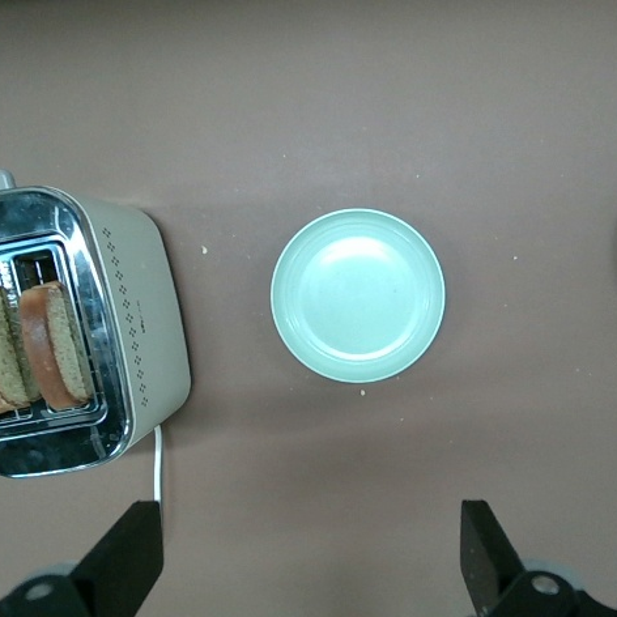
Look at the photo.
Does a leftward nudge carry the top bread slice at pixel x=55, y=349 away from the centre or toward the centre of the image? Away from the centre.
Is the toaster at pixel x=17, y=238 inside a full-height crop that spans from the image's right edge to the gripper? No.
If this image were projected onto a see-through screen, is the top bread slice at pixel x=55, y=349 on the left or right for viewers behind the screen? Right.
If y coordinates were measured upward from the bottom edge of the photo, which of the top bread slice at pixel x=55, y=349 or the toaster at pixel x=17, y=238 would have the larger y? The toaster.
